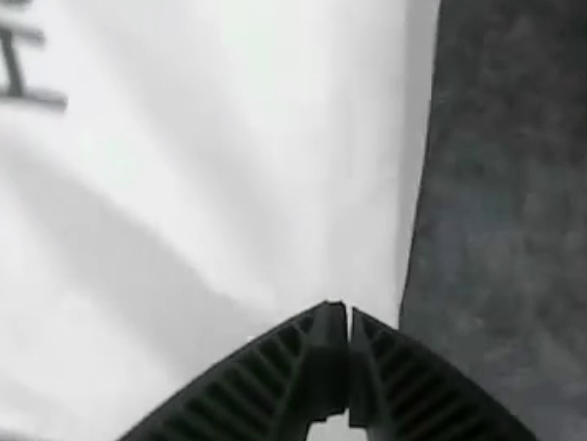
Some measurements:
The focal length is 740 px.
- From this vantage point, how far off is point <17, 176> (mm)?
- Around 160 mm.
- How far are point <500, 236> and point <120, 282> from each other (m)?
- Around 0.082 m.
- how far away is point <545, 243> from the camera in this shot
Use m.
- Around 0.145 m.
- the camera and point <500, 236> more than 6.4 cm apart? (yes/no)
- Yes.
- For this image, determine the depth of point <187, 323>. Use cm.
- Around 16.7 cm.
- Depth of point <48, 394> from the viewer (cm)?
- Around 18.2 cm.
